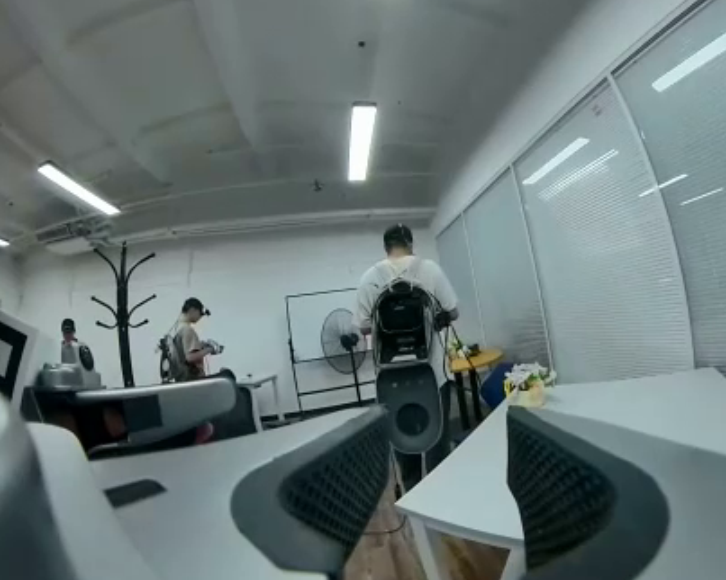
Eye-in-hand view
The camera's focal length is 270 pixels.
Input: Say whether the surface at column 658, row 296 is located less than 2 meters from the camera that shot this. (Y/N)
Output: Y.
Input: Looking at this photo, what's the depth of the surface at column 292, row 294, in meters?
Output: 4.882
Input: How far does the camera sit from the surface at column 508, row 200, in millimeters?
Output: 2301
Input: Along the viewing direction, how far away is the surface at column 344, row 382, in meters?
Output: 4.569
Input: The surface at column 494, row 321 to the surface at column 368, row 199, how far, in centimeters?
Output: 315.4
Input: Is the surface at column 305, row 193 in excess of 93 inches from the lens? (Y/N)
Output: Y.
